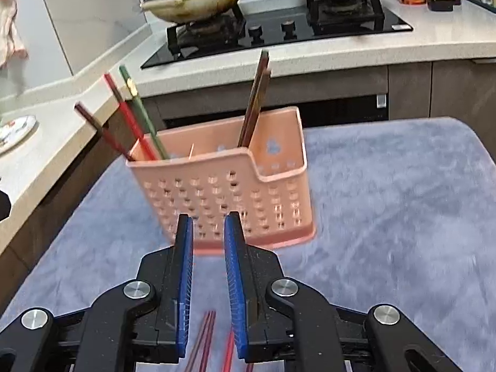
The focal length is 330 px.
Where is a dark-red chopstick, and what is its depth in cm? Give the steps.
Location: (95, 124)
Edge pixels: (75, 104), (131, 161)
Size in pixels = √((131 − 75)² + (161 − 104)²) = 80 px
Real size ≈ 8.6 cm
Depth = focal length × real size / size in pixels = 330 × 8.6 / 80 = 35.5 cm
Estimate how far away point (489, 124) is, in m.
0.672
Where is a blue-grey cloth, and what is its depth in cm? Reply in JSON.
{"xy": [423, 228], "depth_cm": 31.8}
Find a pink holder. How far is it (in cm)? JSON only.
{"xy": [211, 178], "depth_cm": 33.4}
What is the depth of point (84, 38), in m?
0.938
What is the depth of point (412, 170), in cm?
40.3
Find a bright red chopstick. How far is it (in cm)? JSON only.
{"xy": [128, 115], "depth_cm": 38.4}
